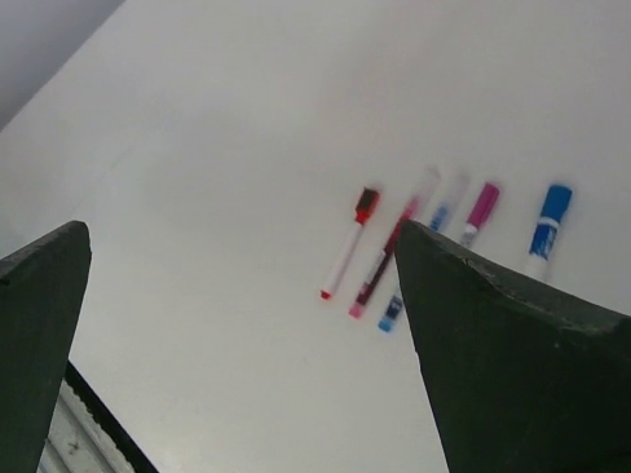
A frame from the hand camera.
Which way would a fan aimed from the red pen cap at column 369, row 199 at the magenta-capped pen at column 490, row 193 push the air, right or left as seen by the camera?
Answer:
right
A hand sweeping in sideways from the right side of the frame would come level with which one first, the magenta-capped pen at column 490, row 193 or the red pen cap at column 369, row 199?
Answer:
the magenta-capped pen
